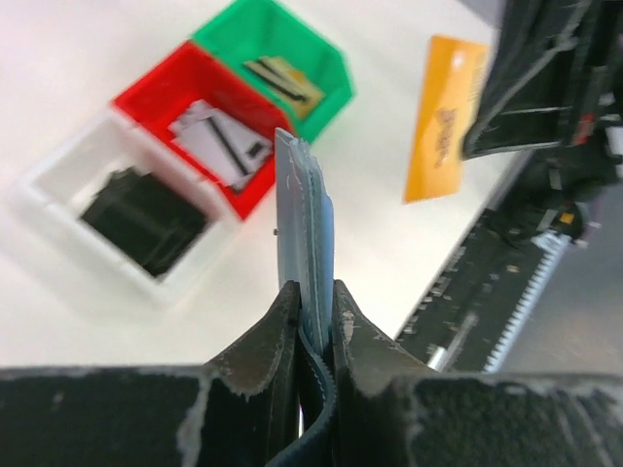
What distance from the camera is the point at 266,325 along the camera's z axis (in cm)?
10.1

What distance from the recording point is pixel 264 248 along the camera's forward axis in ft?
1.67

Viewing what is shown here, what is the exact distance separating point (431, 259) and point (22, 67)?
0.56 metres

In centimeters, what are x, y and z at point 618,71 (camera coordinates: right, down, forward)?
(22.6, -11.9, 30.2)

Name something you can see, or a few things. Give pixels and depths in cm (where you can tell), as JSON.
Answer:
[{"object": "white bin", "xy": [57, 185], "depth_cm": 43.6}, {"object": "card holder", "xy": [303, 224]}]

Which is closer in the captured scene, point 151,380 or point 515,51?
point 151,380

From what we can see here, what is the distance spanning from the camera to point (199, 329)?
0.47 metres

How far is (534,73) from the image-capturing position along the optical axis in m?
0.24

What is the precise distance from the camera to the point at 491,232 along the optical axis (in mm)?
587

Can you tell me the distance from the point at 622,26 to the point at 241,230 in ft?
1.30

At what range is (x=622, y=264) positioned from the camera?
627 mm

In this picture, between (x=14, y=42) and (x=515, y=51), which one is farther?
(x=14, y=42)

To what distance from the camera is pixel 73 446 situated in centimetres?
3.1

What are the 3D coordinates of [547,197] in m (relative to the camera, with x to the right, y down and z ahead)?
(0.333, -0.052, 0.584)

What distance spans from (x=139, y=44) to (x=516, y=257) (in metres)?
0.58

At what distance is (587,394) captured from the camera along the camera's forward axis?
33 mm

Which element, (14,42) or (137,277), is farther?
(14,42)

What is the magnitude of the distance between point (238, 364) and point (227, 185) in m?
0.44
